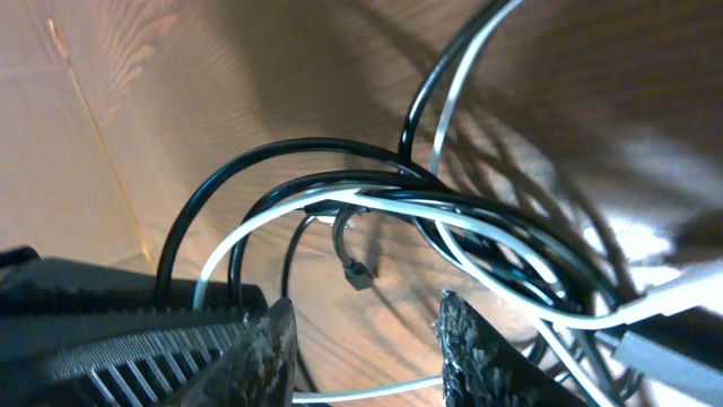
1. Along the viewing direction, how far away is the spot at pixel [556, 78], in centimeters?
10.0 cm
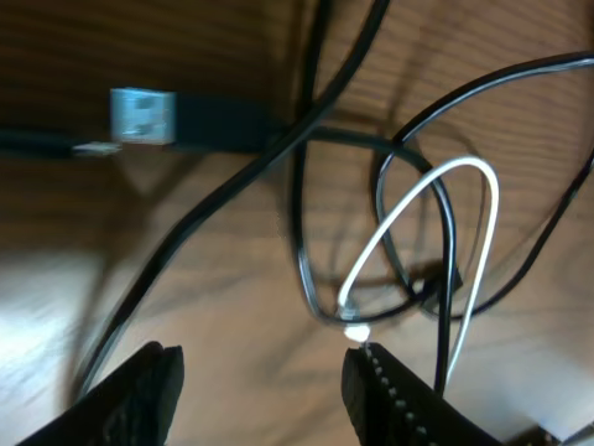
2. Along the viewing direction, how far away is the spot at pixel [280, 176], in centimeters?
12.9 cm
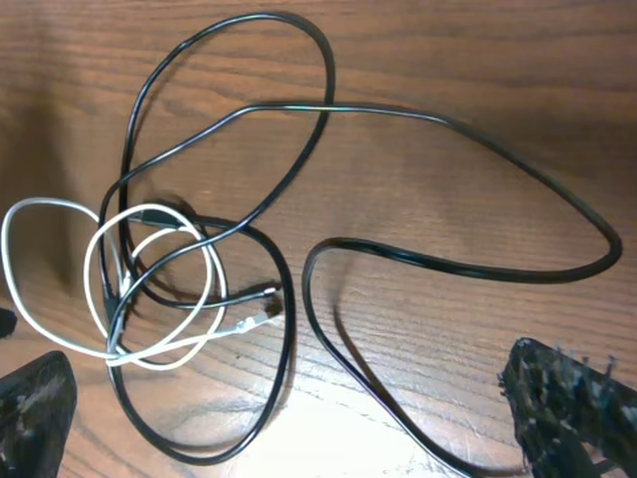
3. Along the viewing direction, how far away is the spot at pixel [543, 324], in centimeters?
22.7 cm
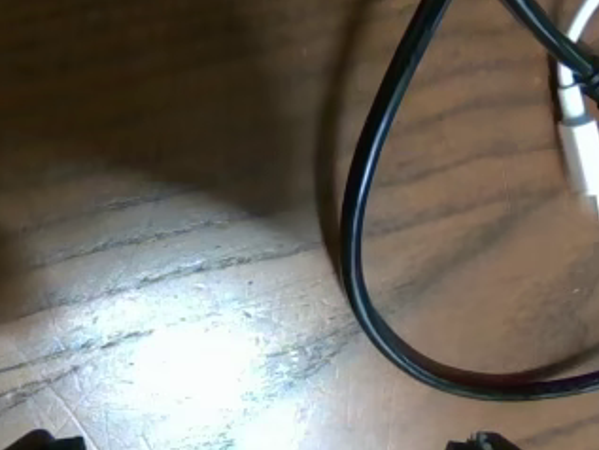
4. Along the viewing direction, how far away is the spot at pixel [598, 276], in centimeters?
16.5 cm
